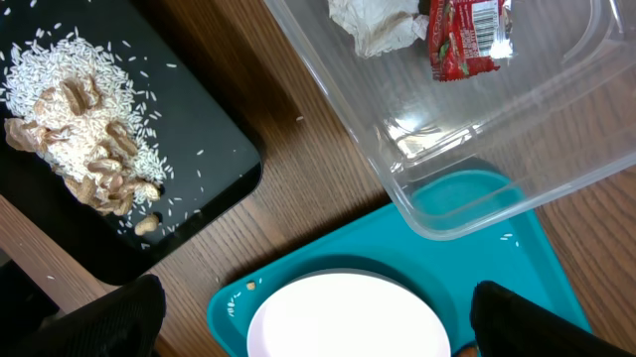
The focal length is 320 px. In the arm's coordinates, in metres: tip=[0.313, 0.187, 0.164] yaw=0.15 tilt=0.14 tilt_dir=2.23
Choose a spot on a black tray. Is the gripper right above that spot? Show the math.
Black tray: at (195, 128)
Going straight down, the gripper lands at: (333, 151)
Error right in the image: about -0.111 m
Error up in the image: about 0.017 m
Image right, in the arm's axes = (cos(yaw), sin(yaw)) = (cos(0.15), sin(0.15)) = (0.989, 0.149)
Image up, in the arm's axes = (-sin(yaw), cos(yaw)) = (-0.149, 0.989)
Move = error right * image right + error up * image up = -0.111 * (0.989, 0.149) + 0.017 * (-0.149, 0.989) = (-0.112, 0.000) m
New position = tip + move = (0.313, 0.187) + (-0.112, 0.000) = (0.201, 0.187) m
Distance to move = sqrt((-0.112)^2 + 0.000^2) = 0.112 m
Lined up (within 0.02 m)? 0.112 >= 0.02, so no
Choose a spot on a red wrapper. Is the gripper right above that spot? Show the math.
Red wrapper: at (464, 28)
Going straight down, the gripper lands at: (333, 151)
Error right in the image: about 0.079 m
Error up in the image: about 0.088 m
Image right, in the arm's axes = (cos(yaw), sin(yaw)) = (cos(0.15), sin(0.15)) = (0.989, 0.149)
Image up, in the arm's axes = (-sin(yaw), cos(yaw)) = (-0.149, 0.989)
Move = error right * image right + error up * image up = 0.079 * (0.989, 0.149) + 0.088 * (-0.149, 0.989) = (0.065, 0.099) m
New position = tip + move = (0.313, 0.187) + (0.065, 0.099) = (0.378, 0.286) m
Distance to move = sqrt(0.065^2 + 0.099^2) = 0.118 m
Lined up (within 0.02 m)? 0.118 >= 0.02, so no
